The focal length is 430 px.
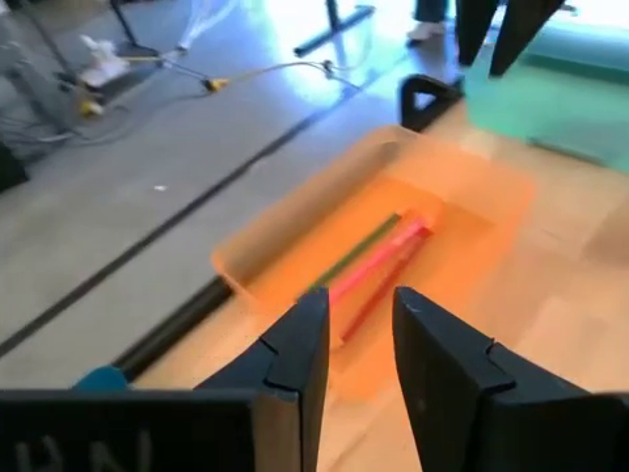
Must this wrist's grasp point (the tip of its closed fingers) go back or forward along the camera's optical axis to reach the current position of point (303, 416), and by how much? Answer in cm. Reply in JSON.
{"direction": "back", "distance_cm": 3.9}

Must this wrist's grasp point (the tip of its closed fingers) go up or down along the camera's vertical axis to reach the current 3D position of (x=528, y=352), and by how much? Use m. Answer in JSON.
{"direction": "down", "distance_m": 0.075}

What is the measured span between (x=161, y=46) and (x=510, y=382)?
4.137 metres

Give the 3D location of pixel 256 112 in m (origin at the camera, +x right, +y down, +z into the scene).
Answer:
(-0.352, -0.748, 2.580)

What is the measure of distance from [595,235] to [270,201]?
1.626m

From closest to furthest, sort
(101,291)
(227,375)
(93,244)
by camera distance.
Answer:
(227,375), (101,291), (93,244)

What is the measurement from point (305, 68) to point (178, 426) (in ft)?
9.981

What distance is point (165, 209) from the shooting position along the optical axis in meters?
2.062

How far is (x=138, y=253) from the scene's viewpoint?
1.874 metres

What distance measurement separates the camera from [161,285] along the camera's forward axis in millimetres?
1709

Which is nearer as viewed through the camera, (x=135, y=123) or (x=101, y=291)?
(x=101, y=291)

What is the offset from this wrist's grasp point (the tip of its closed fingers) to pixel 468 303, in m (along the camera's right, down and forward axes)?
(0.128, 0.041, 0.273)

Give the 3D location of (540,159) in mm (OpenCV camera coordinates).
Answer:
(266, -90, 493)

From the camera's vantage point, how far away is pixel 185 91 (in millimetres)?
2960

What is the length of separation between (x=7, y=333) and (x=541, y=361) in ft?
6.457

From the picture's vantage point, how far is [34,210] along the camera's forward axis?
89.32 inches

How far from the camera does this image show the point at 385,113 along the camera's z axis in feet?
7.569

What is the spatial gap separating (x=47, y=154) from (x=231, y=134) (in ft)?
4.048

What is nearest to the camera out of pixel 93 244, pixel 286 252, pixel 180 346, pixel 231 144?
pixel 180 346

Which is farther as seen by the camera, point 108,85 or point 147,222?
point 108,85

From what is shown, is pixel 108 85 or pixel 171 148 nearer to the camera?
pixel 171 148

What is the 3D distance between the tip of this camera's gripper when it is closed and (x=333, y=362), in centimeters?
27.3

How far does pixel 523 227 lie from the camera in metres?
0.430

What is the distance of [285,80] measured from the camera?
109.87 inches

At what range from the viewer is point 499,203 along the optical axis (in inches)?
16.67

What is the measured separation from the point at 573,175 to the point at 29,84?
330.4 cm

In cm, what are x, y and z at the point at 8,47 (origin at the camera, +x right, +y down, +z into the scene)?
(-188.1, -115.6, 262.9)
